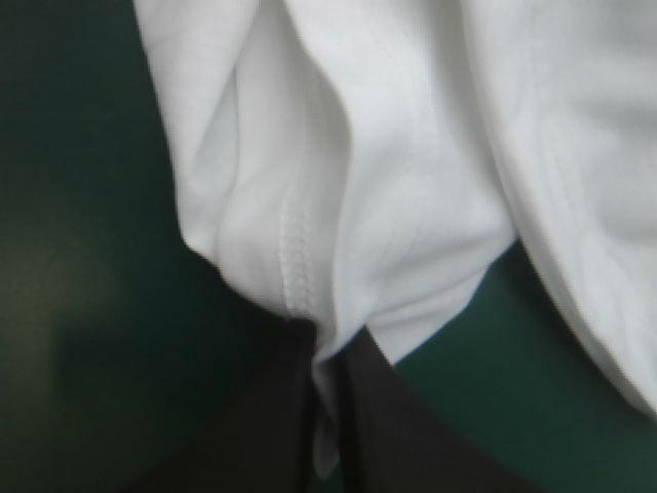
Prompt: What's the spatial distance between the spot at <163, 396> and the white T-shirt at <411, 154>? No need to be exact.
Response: approximately 3 in

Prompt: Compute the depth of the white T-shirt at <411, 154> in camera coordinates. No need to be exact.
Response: approximately 5 in

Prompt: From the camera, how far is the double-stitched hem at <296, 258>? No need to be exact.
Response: approximately 4 in

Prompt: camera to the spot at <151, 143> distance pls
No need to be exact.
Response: approximately 5 in

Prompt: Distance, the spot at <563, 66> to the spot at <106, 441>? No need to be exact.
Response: approximately 6 in

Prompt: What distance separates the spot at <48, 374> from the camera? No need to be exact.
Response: approximately 5 in

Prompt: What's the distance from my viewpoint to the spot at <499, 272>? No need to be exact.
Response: approximately 5 in

